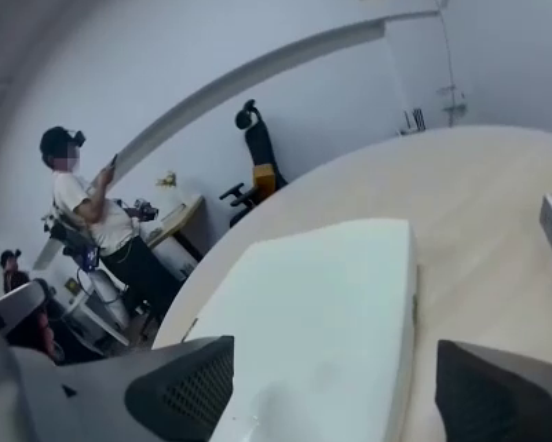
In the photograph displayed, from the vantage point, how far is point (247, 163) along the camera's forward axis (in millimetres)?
1936

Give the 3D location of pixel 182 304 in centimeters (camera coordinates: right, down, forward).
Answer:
(-23.3, 19.6, 47.9)

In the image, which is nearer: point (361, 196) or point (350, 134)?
point (361, 196)

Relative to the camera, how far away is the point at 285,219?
54.7 centimetres

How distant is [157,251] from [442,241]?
8.273 feet

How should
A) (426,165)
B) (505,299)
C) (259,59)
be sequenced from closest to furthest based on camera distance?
(505,299) < (426,165) < (259,59)

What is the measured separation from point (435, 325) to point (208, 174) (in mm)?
2045

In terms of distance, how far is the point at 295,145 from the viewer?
1874 millimetres

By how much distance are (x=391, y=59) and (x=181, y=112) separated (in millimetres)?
1931

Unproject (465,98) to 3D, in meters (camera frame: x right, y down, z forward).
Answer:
(1.866, -1.363, 1.443)

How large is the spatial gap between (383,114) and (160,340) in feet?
7.385

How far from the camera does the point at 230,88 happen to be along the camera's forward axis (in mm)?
1653

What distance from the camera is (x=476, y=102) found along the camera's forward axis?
1347 millimetres

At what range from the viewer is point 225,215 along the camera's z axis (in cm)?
215.3

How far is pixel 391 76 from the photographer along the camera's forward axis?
5.144 ft

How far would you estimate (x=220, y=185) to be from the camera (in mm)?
2013

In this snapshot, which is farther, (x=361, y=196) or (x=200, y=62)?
(x=200, y=62)

